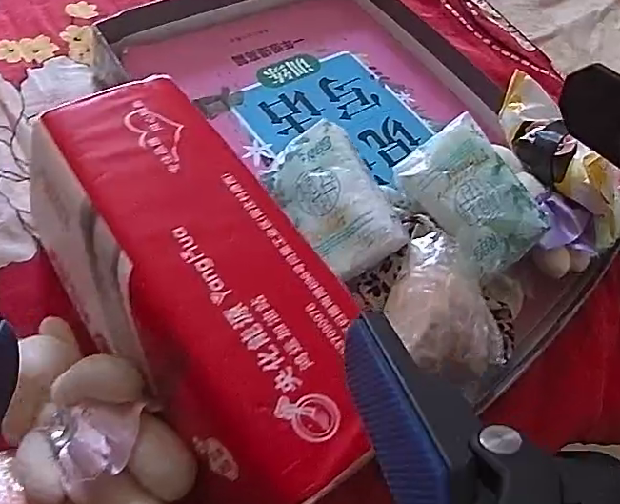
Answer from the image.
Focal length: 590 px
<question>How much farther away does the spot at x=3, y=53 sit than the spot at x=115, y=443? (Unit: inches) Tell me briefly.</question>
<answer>I'd say 5.1 inches.</answer>
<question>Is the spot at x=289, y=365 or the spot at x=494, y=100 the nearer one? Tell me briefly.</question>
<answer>The spot at x=289, y=365 is nearer the lens.</answer>
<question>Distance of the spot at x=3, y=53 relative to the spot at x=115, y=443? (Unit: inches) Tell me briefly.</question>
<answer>Looks like 10.5 inches.</answer>
